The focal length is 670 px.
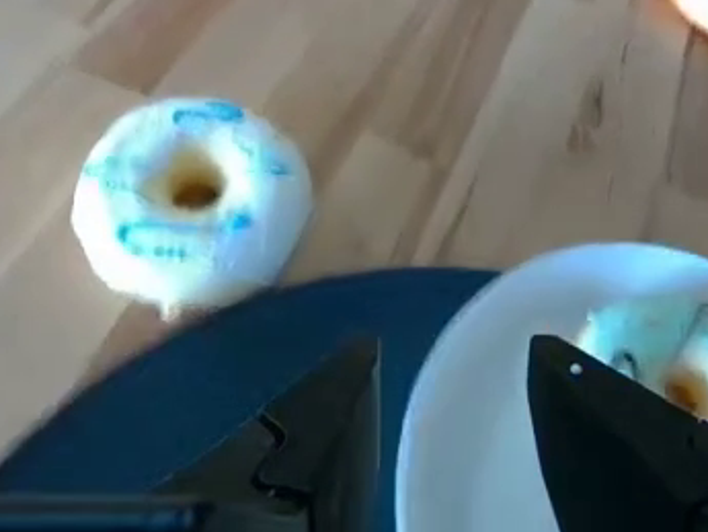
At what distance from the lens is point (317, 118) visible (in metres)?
0.302

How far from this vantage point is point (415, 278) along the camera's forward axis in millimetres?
269

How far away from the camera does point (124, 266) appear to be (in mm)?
235

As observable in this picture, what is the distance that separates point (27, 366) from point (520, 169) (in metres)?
0.215

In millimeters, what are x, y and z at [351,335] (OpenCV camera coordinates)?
(0, 26, 255)

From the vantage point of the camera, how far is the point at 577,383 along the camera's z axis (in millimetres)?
85

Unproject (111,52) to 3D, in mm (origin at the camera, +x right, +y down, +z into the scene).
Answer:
(-108, -96, 304)

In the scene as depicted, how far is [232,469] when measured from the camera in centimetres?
6.4

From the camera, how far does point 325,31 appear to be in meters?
0.325

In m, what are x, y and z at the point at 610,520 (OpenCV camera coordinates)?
(0.030, 0.029, 0.074)

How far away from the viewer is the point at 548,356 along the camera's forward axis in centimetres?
9.5

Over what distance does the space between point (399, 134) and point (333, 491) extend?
0.254 m

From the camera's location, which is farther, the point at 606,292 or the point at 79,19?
the point at 79,19

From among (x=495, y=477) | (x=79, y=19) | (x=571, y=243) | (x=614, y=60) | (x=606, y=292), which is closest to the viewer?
(x=495, y=477)

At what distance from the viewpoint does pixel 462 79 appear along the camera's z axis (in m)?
0.323

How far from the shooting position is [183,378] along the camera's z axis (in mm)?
241

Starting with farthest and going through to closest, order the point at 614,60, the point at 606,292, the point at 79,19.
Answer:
1. the point at 614,60
2. the point at 79,19
3. the point at 606,292

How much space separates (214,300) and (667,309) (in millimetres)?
167

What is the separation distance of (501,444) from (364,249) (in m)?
0.094

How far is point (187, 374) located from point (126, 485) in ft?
0.133

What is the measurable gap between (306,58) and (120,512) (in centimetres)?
30.2

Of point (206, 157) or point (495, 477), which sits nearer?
point (495, 477)

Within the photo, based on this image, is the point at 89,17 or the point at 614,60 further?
the point at 614,60
